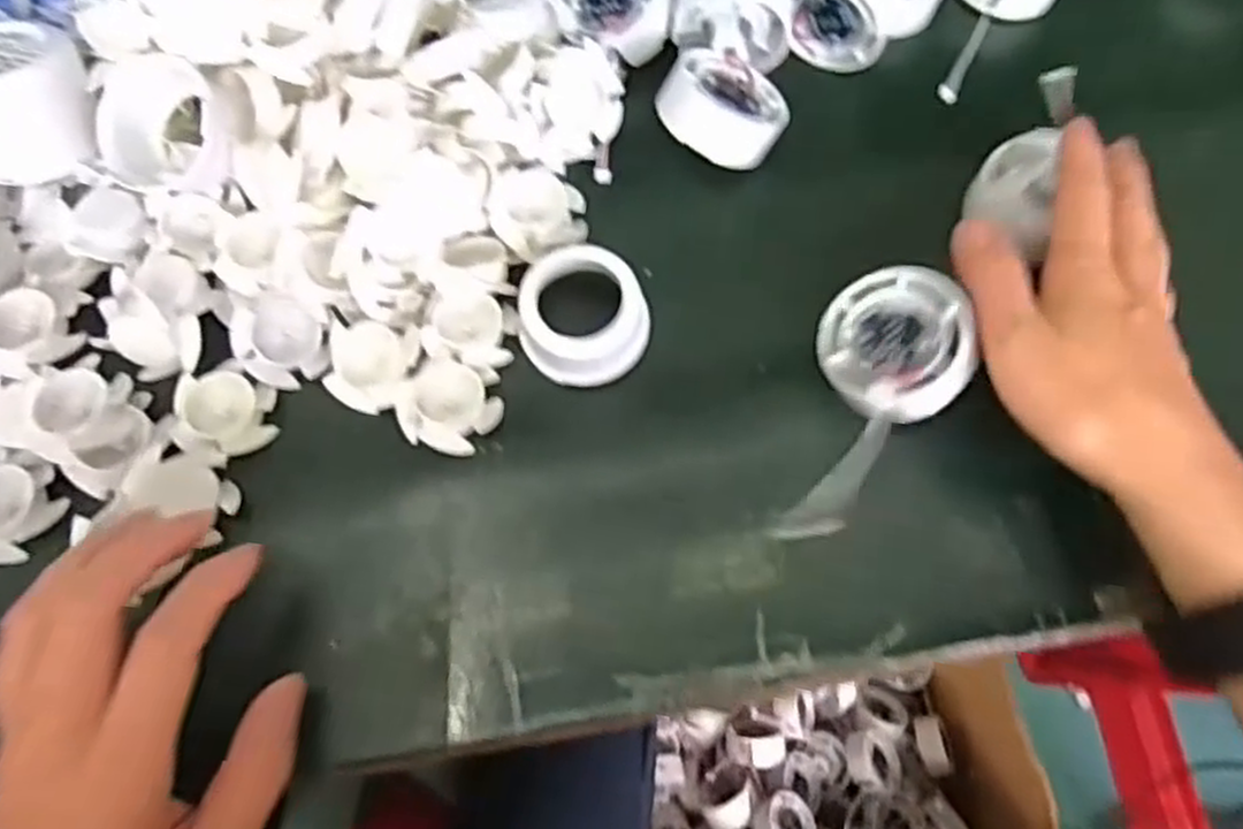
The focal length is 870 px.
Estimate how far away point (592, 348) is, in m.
0.342
